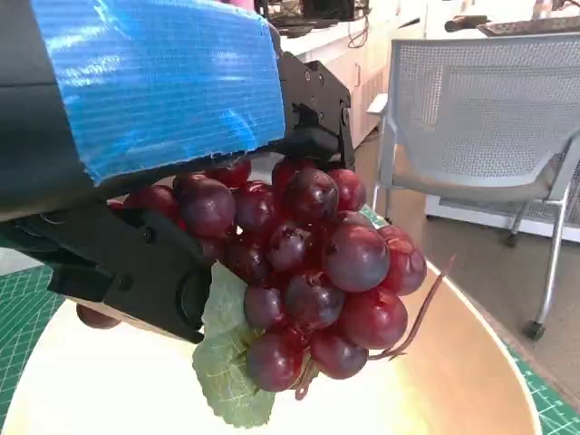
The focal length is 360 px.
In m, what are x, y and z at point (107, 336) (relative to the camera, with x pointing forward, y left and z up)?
(0.226, 0.116, -0.075)

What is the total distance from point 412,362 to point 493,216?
1.355 m

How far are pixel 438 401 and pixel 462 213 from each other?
1377mm

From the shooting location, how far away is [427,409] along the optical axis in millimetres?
198

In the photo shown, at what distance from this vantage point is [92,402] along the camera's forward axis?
199 mm

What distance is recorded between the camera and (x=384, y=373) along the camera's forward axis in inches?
8.76

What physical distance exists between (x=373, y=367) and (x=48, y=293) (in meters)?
0.298

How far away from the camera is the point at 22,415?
0.166 meters

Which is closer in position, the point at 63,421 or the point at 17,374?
the point at 63,421

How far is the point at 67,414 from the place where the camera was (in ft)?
0.606

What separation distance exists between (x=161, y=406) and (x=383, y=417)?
0.432 ft

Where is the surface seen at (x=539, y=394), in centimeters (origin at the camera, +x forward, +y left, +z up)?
(20.1, -14.3, -10.0)

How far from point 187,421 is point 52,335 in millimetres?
91

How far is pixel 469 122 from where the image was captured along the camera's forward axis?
83.5 centimetres

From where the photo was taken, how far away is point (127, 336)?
0.779 ft

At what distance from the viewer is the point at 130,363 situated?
0.753 ft

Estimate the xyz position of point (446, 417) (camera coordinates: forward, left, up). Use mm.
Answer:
(188, -84, -105)

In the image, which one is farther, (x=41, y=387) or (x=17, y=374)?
(x=17, y=374)

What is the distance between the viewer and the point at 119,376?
0.219 meters

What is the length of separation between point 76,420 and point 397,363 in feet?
0.613
